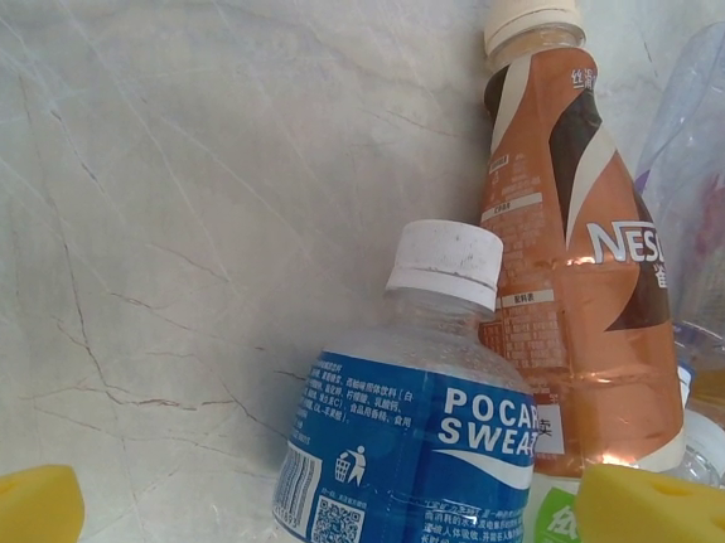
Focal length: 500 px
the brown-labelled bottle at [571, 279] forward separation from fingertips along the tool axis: 6.5 centimeters.
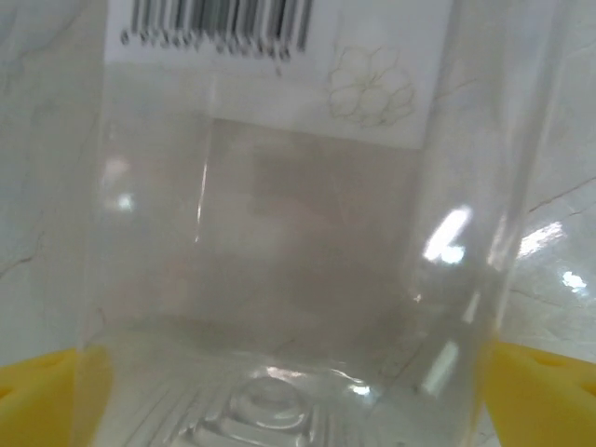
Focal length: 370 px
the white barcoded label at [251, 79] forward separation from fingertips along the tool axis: 3.4 centimeters.
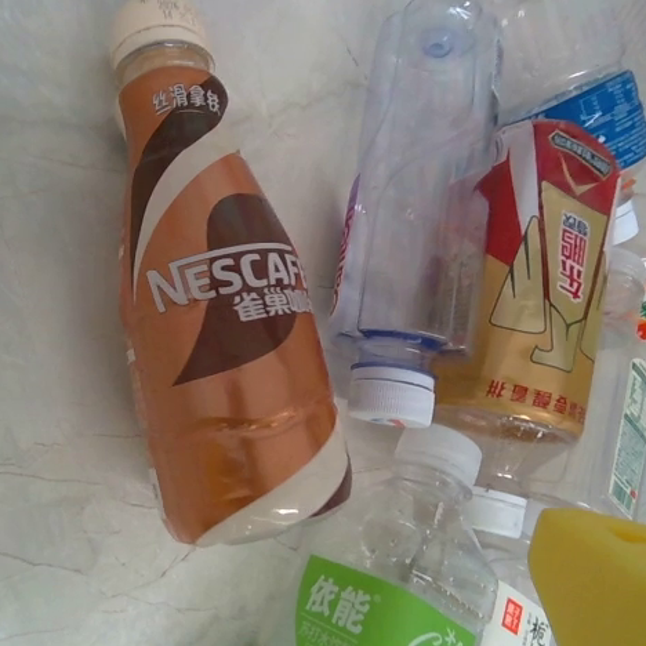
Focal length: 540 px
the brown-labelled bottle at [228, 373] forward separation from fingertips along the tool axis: 5.2 centimeters.
